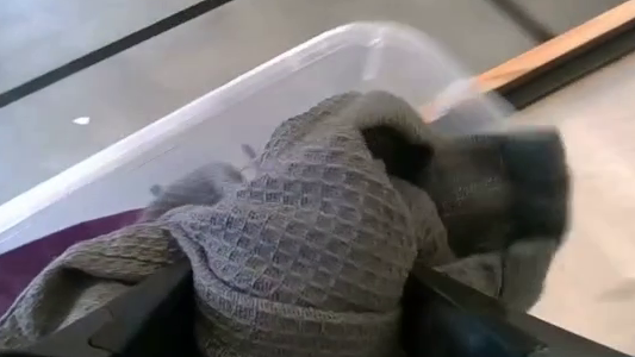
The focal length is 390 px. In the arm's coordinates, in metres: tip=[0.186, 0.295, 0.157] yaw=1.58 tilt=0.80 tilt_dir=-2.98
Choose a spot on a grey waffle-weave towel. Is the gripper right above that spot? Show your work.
Grey waffle-weave towel: pixel (319, 242)
Spot straight below the gripper: (298, 276)
Gap right in the image ≈ 0.007 m
Gap up in the image ≈ -0.001 m
Image right, in the arm's axes = (cos(yaw), sin(yaw)) = (cos(1.58), sin(1.58)) = (-0.009, 1.000)
Image up, in the arm's axes = (-sin(yaw), cos(yaw)) = (-1.000, -0.009)
Move = gap right * image right + gap up * image up = 0.007 * (-0.009, 1.000) + (-0.001) * (-1.000, -0.009) = (0.001, 0.007) m
Target = tip + move = (0.186, 0.295) + (0.001, 0.007) = (0.187, 0.302) m
Distance to move = sqrt(0.001^2 + 0.007^2) = 0.007 m
Lined up (within 0.02 m)? 0.007 < 0.02, so yes
